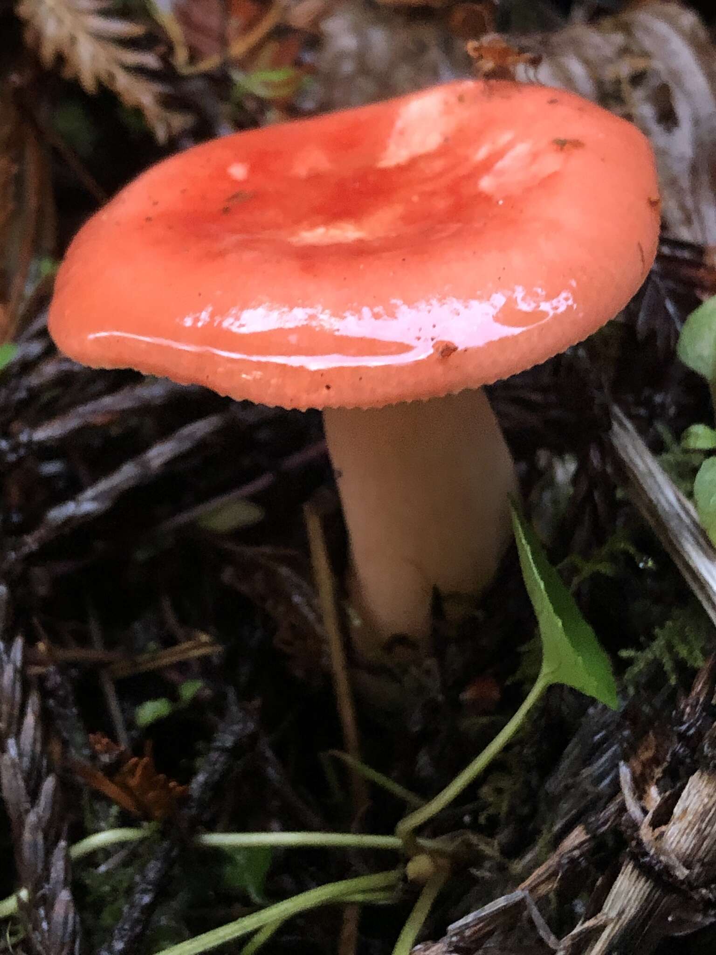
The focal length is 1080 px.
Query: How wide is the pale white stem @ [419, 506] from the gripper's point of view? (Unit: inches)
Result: About 0.8 in.
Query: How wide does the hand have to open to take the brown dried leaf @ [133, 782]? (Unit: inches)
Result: Around 0.3 in across.
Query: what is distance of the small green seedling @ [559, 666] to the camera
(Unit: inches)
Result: Approximately 3.8 in.
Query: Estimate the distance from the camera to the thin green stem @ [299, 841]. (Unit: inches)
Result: Approximately 4.2 in.
